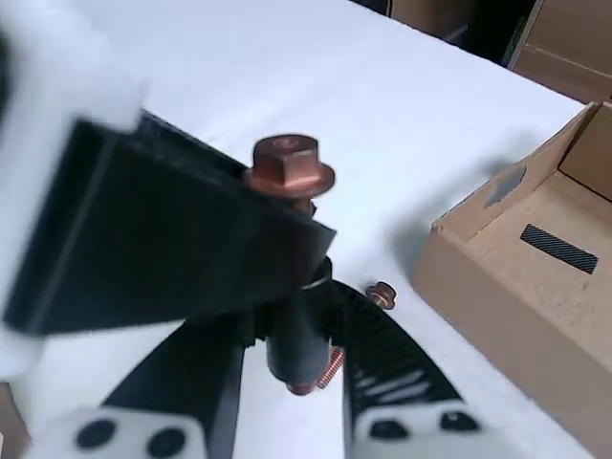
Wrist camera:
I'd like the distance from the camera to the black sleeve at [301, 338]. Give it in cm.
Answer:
12.3 cm.
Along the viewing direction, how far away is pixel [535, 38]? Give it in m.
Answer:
Maybe 1.253 m.
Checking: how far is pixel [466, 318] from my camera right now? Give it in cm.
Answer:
The camera is 25.3 cm from pixel [466, 318].
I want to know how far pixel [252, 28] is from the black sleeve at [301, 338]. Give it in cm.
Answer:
Around 47.5 cm.
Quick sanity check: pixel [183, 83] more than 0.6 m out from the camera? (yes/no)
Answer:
No
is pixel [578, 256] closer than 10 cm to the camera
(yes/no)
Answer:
No
